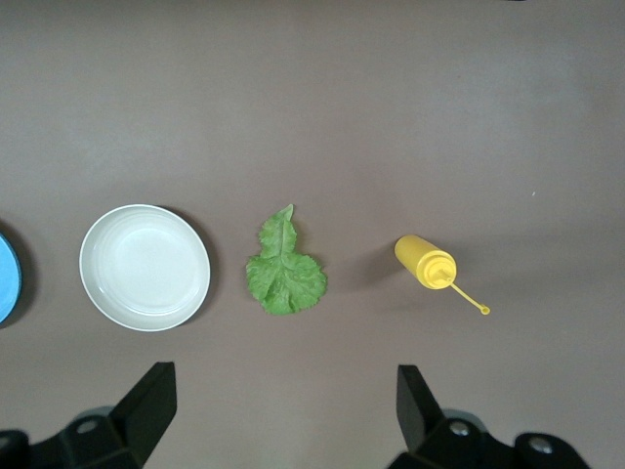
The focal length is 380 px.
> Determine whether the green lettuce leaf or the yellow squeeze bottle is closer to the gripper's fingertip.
yellow squeeze bottle
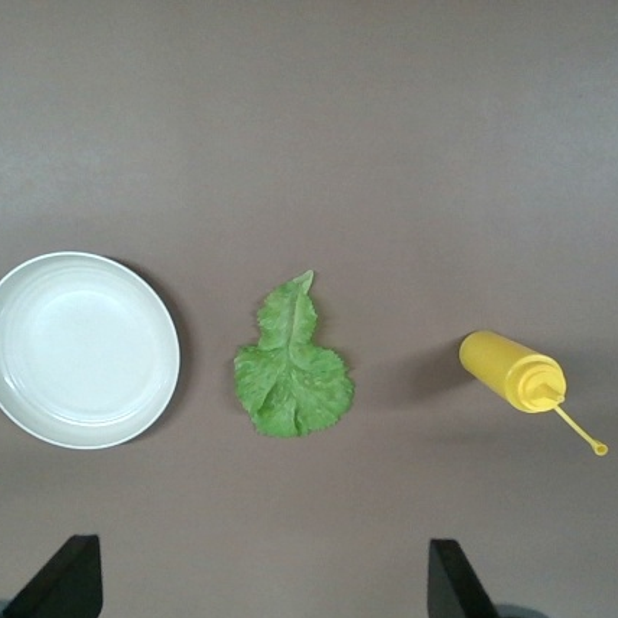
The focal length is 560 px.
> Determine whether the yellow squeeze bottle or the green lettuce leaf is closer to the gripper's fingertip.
yellow squeeze bottle
